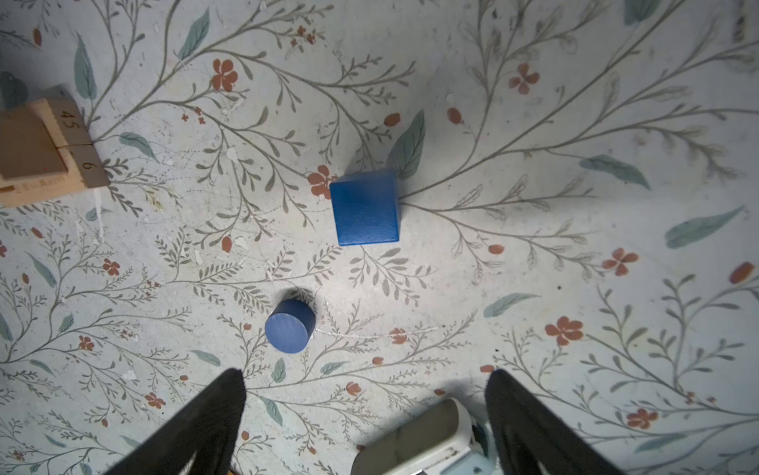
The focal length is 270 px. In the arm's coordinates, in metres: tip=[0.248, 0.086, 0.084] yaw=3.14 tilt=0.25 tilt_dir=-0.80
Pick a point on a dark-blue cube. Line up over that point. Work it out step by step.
Dark-blue cube: at (365, 193)
Spot straight below the gripper: (384, 280)
Offset right in the picture ≈ -0.006 m
Offset up in the picture ≈ 0.056 m
Picture right, in the arm's axes = (cos(yaw), sin(yaw)) = (cos(3.14), sin(3.14)) = (-1.000, 0.002)
Picture up, in the arm's axes = (-sin(yaw), cos(yaw)) = (-0.002, -1.000)
Move = offset right · picture right + offset up · picture up = -0.006 · (-1.000, 0.002) + 0.056 · (-0.002, -1.000) = (0.006, -0.056) m
Goal = tip + move = (0.248, 0.086) + (0.006, -0.056) = (0.254, 0.030) m
Length of the move = √(0.006² + (-0.056)²) = 0.056 m
Lined up before moving (within 0.02 m)? 0.056 ≥ 0.02, so no
